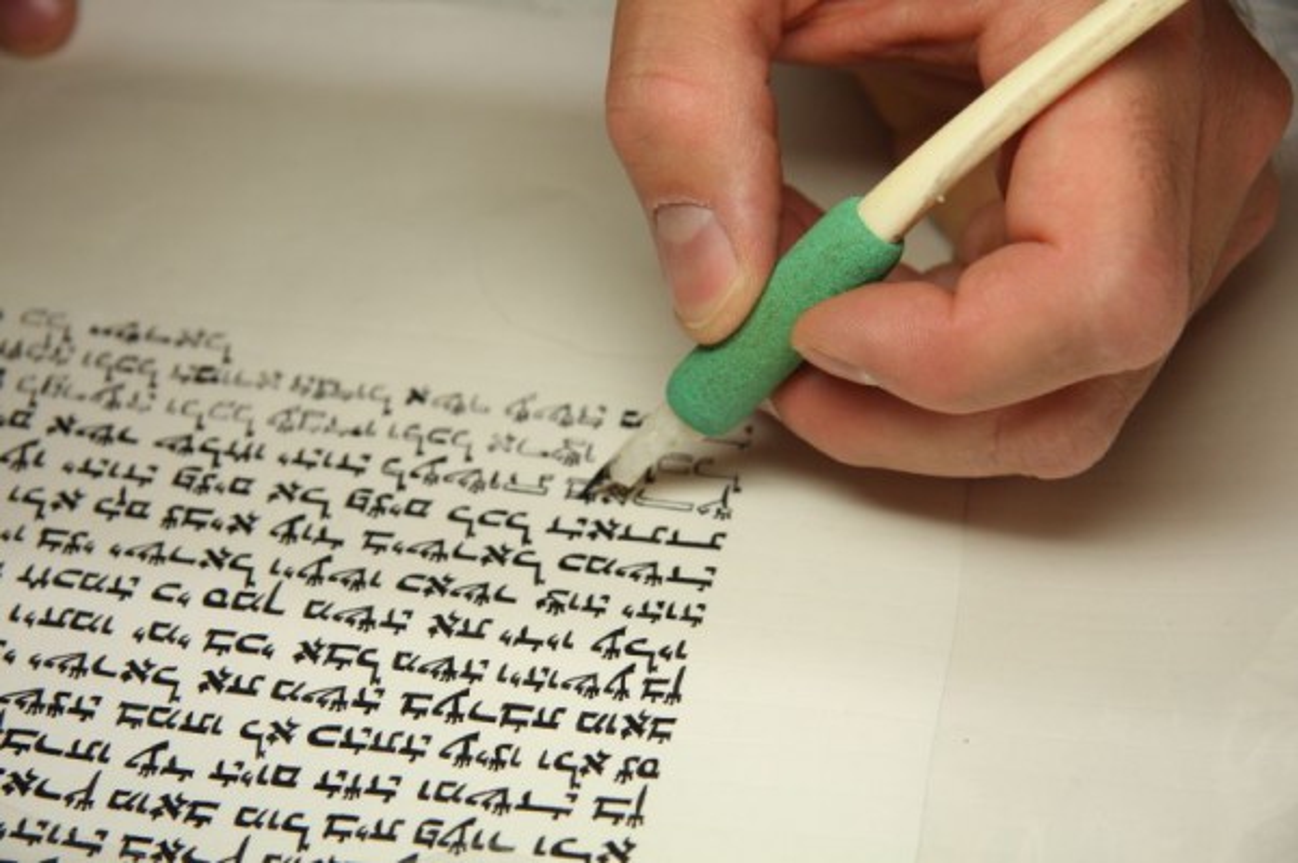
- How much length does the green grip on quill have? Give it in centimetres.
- I make the green grip on quill about 3.5 centimeters.
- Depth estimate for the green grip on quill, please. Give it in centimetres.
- 31.1 centimeters, roughly.
